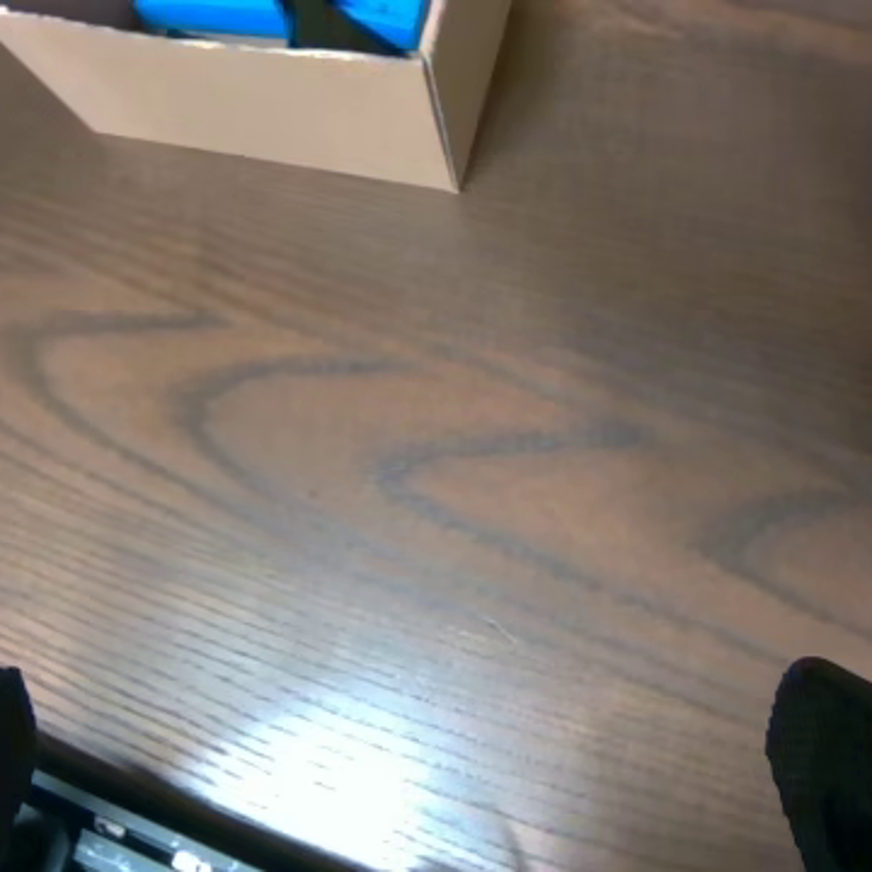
In the gripper's forward direction, the gap from the tips to the box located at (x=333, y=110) measures twenty-six centimetres.
In this image, the box sits on the gripper's left.
Measured in the wrist cam image, the box's vertical distance from the end effector's aim line is six centimetres up.
